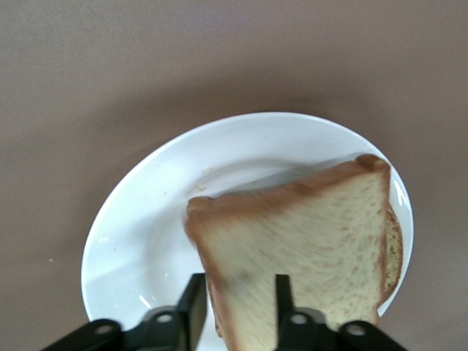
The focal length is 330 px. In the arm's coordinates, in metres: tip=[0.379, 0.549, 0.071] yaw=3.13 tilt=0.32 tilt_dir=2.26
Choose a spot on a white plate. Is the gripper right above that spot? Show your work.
White plate: at (140, 258)
Where the gripper would land: (234, 259)
Offset right in the picture ≈ -0.058 m
Offset up in the picture ≈ -0.011 m
Picture right, in the arm's axes = (cos(yaw), sin(yaw)) = (cos(3.13), sin(3.13)) = (-1.000, 0.012)
Picture up, in the arm's axes = (-sin(yaw), cos(yaw)) = (-0.012, -1.000)
Move = offset right · picture right + offset up · picture up = -0.058 · (-1.000, 0.012) + (-0.011) · (-0.012, -1.000) = (0.058, 0.010) m
Target = tip + move = (0.379, 0.549) + (0.058, 0.010) = (0.437, 0.559) m
Length of the move = √(0.058² + 0.010²) = 0.059 m
Lined up (within 0.02 m)? 0.059 ≥ 0.02, so no
